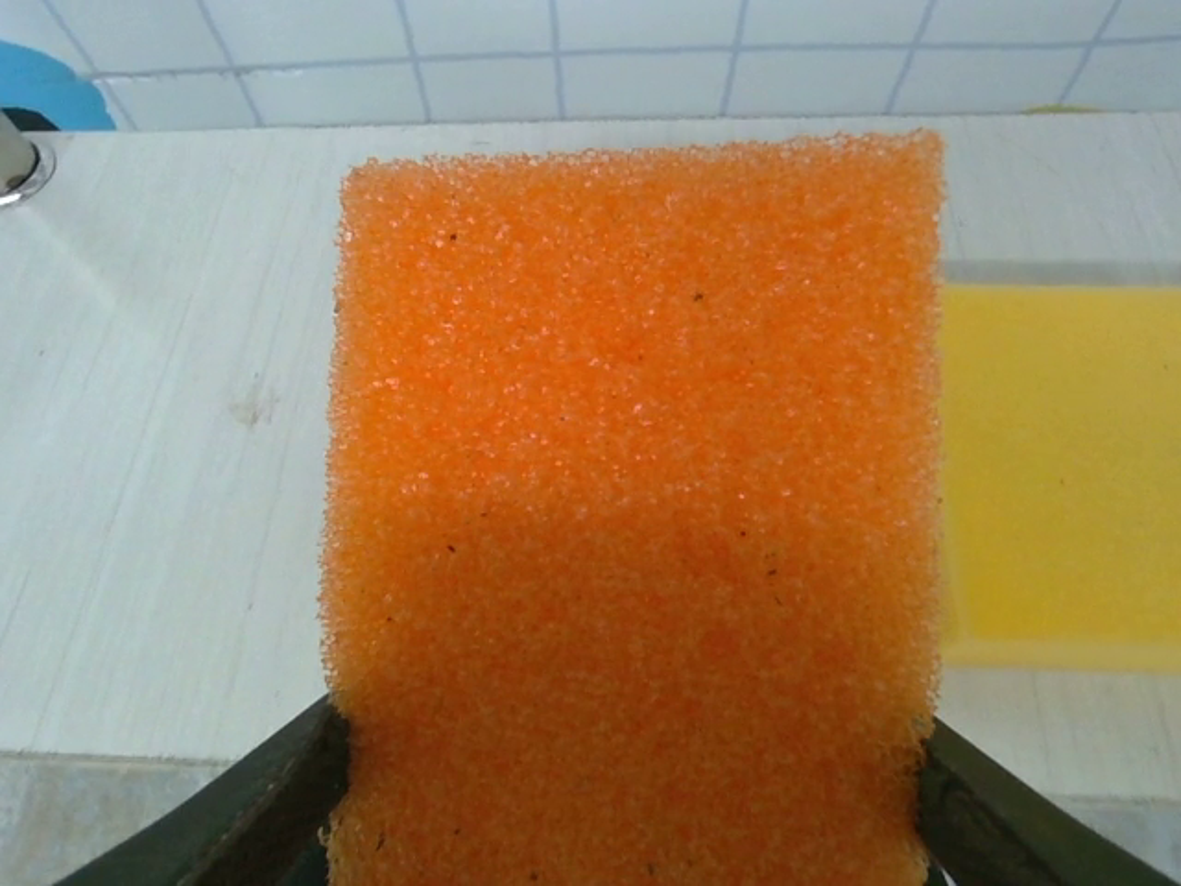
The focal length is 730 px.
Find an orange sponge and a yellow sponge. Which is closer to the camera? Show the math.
Orange sponge: pixel (628, 499), depth ≈ 7.4 cm
Yellow sponge: pixel (1061, 462), depth ≈ 15.3 cm
Depths: 7.4 < 15.3
Closer to the camera: orange sponge
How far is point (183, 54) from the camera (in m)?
0.298
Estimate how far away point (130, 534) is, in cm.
18.2
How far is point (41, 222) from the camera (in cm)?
23.0
